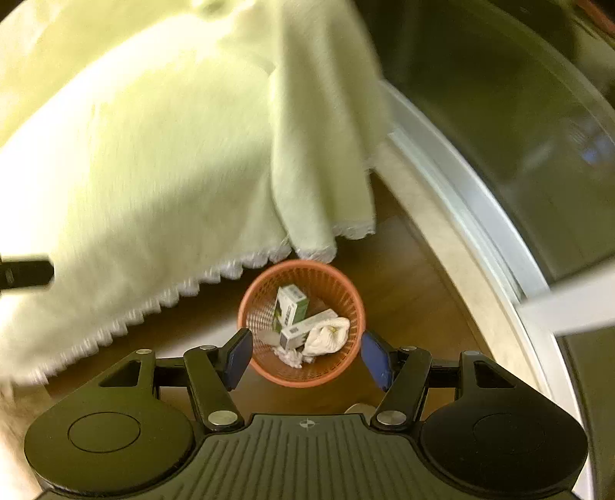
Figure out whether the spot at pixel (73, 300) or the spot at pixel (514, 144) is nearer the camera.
spot at pixel (73, 300)
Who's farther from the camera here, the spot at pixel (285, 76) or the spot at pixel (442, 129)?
spot at pixel (442, 129)
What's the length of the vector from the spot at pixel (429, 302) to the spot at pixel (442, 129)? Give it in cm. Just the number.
40
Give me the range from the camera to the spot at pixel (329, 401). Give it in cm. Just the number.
52
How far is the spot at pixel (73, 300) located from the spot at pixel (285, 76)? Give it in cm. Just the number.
44
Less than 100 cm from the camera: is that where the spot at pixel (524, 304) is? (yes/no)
yes
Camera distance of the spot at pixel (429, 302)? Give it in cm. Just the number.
59
